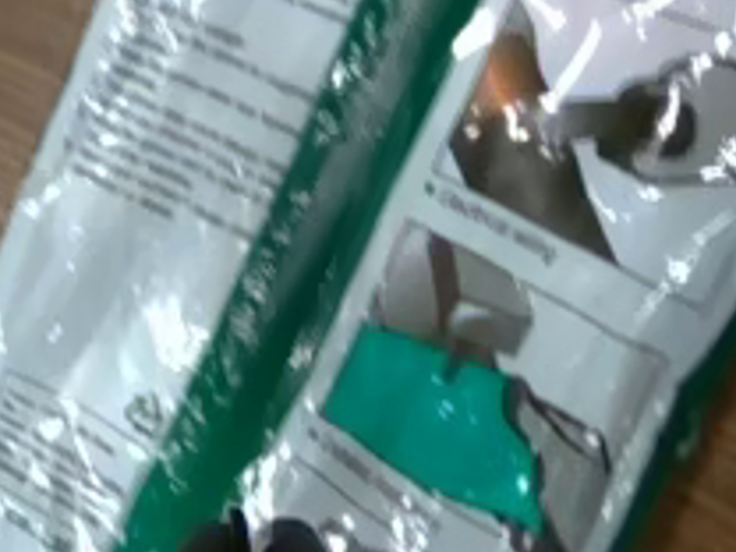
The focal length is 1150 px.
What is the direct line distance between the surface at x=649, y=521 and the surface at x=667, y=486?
7 millimetres

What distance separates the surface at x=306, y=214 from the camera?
203 millimetres

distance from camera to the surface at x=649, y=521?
198 millimetres

